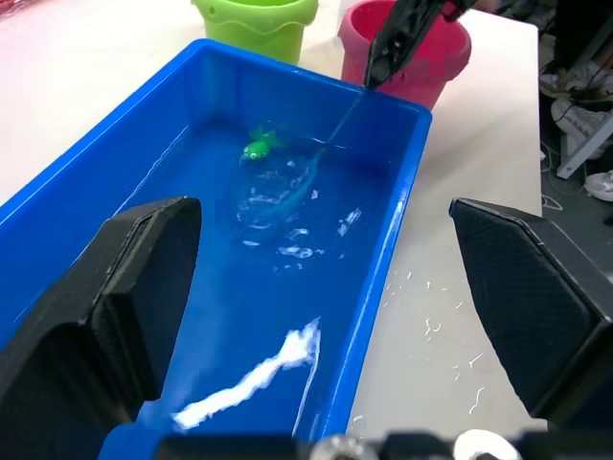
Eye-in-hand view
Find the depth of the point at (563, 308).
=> About 60 millimetres.
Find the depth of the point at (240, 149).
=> About 314 millimetres.
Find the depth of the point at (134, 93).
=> About 249 millimetres.
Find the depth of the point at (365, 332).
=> About 177 millimetres.
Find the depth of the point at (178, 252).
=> About 78 millimetres.
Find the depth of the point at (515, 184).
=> About 358 millimetres.
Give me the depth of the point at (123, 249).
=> About 64 millimetres.
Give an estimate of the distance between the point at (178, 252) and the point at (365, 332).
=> About 120 millimetres.
